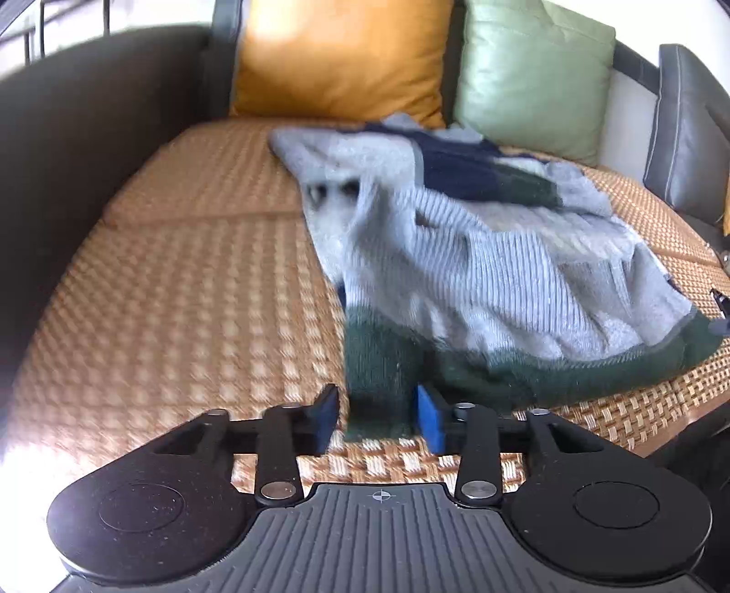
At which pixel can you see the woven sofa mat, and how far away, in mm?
[182,297], 214 mm

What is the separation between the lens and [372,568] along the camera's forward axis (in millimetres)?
42

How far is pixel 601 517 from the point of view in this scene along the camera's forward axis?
4.5cm

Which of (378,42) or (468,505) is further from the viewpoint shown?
(378,42)

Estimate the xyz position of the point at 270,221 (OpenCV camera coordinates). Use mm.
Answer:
(-98, -81, 284)

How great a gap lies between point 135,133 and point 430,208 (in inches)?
17.33

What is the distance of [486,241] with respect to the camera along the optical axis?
0.775 feet

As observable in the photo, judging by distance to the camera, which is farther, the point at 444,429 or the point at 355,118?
the point at 355,118

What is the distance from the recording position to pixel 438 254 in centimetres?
23.4

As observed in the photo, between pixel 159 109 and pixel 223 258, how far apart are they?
406 mm

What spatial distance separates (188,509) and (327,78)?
0.674 m

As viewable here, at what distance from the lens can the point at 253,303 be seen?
22.0 cm

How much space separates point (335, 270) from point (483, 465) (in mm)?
191

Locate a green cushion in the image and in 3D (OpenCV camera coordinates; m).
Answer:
[529, 77], at (0.306, -0.486, 0.534)

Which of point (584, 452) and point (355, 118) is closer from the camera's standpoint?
point (584, 452)

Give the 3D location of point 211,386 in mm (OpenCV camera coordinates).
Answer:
(-97, 43, 175)

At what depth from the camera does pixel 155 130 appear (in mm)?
397

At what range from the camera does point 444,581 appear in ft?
0.127

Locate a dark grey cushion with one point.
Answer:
[684,132]

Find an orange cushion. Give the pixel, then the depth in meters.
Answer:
(342, 59), 0.500 meters

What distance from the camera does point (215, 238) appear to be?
261 millimetres

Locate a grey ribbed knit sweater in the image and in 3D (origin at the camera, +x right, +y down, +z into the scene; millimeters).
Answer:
(479,274), at (68, -26, 231)
